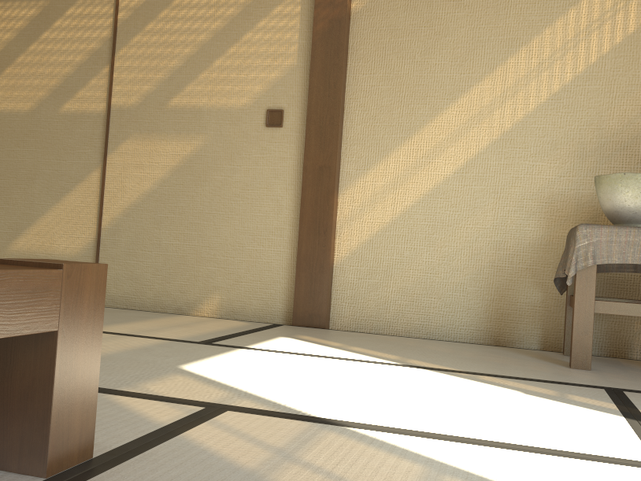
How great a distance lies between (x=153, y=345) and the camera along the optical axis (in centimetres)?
267

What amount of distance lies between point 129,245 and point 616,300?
105 inches

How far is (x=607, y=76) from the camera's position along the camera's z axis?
3.46m

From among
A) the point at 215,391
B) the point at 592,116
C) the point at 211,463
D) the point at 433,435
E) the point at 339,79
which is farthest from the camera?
the point at 339,79

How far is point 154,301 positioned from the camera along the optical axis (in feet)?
13.4

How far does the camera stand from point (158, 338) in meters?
2.88

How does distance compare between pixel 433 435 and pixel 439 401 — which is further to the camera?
pixel 439 401

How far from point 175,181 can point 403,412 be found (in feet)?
8.64

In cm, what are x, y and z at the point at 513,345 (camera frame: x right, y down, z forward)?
(97, 53, 354)

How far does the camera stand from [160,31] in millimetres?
4156

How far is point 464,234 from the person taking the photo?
11.9ft

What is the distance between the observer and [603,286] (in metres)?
3.43

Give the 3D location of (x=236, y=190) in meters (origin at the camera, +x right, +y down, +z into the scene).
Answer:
(-0.48, -0.29, 3.98)

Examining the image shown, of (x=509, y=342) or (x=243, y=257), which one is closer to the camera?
(x=509, y=342)

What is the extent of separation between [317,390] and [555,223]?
6.47 feet

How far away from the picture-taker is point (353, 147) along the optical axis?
3.80 meters

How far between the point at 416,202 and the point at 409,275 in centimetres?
39

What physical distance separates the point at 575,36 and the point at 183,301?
255 cm

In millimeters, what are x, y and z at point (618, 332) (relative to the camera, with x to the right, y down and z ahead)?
(1450, 448, 3406)

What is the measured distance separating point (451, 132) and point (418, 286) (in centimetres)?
83

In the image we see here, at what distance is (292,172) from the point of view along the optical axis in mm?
3896

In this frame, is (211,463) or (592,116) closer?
(211,463)

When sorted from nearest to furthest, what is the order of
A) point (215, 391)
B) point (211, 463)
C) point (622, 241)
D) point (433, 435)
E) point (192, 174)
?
point (211, 463), point (433, 435), point (215, 391), point (622, 241), point (192, 174)
